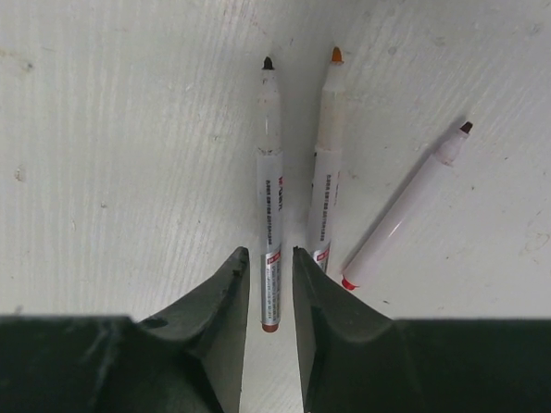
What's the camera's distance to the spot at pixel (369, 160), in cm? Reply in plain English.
Looks like 13.9 centimetres.

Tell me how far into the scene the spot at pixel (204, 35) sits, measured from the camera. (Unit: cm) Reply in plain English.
It's 11.8 centimetres away.

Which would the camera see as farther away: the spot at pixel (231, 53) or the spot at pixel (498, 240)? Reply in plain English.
The spot at pixel (498, 240), it's more distant.

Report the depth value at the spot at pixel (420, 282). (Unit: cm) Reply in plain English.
Around 17.2 centimetres.

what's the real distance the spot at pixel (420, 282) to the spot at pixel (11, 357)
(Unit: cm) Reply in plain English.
About 17.0 centimetres.

